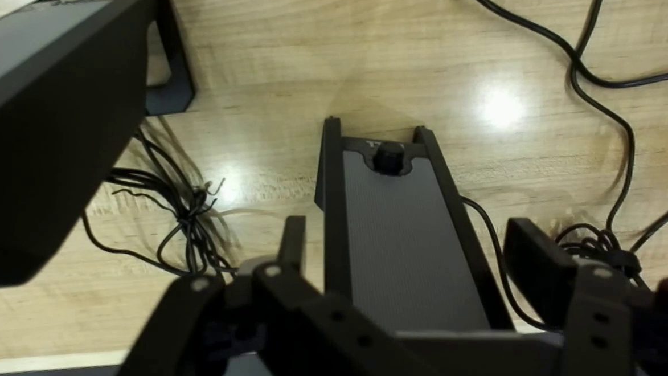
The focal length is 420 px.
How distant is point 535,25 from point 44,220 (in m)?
0.240

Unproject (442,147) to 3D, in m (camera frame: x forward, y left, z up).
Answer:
(0.267, -0.069, 0.026)

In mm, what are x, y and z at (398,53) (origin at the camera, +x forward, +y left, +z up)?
(237, -37, 76)

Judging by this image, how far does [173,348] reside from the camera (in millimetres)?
87

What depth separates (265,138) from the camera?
261 millimetres

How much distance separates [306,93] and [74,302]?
0.828 ft

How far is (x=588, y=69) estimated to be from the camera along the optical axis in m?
0.243

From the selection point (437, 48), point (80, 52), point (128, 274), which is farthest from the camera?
point (128, 274)

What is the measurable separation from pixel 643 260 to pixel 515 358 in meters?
0.301

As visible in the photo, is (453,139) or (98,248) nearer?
(453,139)

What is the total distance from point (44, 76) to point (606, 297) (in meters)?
0.163

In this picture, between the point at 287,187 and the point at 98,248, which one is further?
the point at 98,248

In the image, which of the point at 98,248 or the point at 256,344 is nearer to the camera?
the point at 256,344

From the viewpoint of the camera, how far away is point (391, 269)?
6.04 inches

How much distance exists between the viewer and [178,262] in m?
0.310

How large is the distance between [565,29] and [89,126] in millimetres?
239

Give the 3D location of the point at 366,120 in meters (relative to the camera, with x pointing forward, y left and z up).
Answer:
(0.257, -0.020, 0.041)

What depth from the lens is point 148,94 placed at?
0.242m

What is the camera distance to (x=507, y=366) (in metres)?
0.086

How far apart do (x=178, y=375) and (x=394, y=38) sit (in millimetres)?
203

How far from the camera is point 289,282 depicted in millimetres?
112

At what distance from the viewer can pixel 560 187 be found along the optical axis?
0.283 m

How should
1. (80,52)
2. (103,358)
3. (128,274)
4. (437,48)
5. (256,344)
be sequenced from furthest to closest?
(103,358), (128,274), (437,48), (80,52), (256,344)
